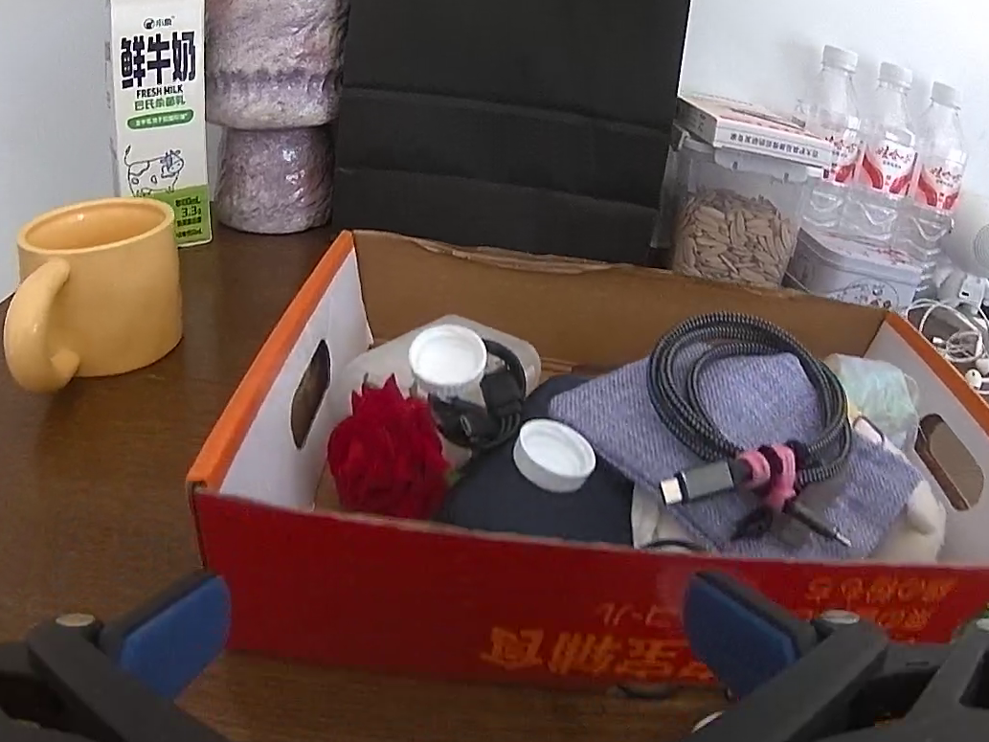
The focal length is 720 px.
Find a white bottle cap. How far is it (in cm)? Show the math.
Pixel: (554, 458)
Edges: (518, 435), (587, 477)
Size in the image = sqrt((587 - 518)^2 + (477 - 435)^2) = 81 px
True size: about 2.9 cm
Distance = focal length * true size / size in the image = 720 * 2.9 / 81 = 25.8 cm
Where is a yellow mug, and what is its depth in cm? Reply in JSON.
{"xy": [97, 298], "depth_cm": 33.9}
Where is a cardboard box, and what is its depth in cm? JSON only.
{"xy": [325, 588], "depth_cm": 20.0}
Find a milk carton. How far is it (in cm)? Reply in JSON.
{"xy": [155, 60], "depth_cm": 45.3}
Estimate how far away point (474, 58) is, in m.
0.493
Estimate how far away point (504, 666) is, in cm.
21.5
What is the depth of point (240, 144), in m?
0.543
